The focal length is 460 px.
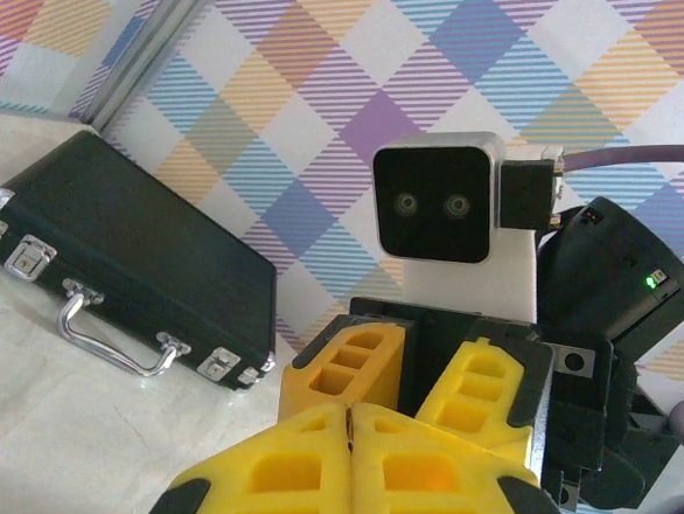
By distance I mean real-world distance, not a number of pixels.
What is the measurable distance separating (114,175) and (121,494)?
0.324m

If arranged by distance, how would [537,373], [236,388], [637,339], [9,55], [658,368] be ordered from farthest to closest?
[658,368]
[9,55]
[236,388]
[637,339]
[537,373]

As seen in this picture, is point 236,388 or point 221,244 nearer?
point 236,388

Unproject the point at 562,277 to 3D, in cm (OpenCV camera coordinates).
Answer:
(10.2, 0.9, 21.1)

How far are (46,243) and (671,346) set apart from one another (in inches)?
29.13

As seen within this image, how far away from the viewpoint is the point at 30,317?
15.35 inches

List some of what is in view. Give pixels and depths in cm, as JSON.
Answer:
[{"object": "silver handle", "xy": [110, 348], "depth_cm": 41.4}]

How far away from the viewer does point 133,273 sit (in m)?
0.420

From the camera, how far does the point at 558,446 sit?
15.0 cm

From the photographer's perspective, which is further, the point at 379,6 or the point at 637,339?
the point at 379,6

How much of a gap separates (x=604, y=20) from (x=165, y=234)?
0.585 meters

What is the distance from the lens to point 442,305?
0.174 m

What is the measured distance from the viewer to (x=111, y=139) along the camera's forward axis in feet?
2.440

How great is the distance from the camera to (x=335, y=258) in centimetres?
69.5

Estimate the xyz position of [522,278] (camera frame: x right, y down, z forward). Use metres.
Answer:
(0.062, 0.007, 0.156)

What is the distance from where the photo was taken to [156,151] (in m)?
0.730

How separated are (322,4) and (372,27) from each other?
7.9 centimetres

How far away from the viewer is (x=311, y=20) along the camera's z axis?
640 mm
